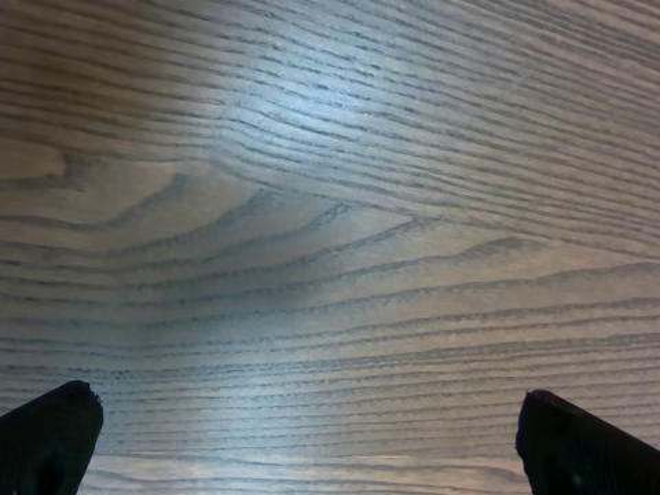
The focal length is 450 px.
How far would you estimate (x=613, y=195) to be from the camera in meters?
0.210

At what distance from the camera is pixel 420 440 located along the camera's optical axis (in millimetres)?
224

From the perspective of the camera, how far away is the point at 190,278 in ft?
0.550

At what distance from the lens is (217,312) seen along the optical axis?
0.175 meters

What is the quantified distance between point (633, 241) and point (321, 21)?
0.181 meters

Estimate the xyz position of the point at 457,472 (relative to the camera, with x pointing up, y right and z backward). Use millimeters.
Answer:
(-119, 67, -238)

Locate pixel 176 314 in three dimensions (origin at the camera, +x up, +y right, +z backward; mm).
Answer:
(-26, -60, -170)

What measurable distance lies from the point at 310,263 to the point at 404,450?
0.373 ft

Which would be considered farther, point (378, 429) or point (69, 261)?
point (378, 429)

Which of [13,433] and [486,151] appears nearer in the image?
[13,433]

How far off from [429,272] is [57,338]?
0.150 metres

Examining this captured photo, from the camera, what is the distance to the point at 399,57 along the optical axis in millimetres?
164

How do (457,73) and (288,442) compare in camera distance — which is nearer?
(457,73)

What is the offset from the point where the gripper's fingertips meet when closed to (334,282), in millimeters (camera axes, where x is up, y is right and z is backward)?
(20, 7, -89)

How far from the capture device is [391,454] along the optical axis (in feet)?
0.726

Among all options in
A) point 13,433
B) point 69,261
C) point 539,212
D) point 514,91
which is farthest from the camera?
point 539,212

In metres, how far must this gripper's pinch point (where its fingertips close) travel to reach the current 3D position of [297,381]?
0.102

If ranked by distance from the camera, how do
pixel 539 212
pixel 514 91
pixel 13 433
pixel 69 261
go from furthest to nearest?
1. pixel 539 212
2. pixel 514 91
3. pixel 69 261
4. pixel 13 433

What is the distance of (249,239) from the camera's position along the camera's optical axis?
16.9cm

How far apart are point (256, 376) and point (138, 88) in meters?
0.120

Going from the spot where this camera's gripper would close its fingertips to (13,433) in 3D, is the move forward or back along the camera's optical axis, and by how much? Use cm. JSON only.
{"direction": "back", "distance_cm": 2.8}

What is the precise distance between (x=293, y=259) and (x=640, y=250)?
17.4cm

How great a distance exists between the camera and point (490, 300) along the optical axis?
20.9 centimetres

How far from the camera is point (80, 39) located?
0.444 feet

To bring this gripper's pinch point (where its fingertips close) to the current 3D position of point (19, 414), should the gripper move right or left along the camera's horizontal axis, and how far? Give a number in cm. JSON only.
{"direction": "left", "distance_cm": 4.7}

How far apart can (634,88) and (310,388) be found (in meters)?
0.191

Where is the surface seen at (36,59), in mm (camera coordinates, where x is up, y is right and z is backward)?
(58, -91, -134)
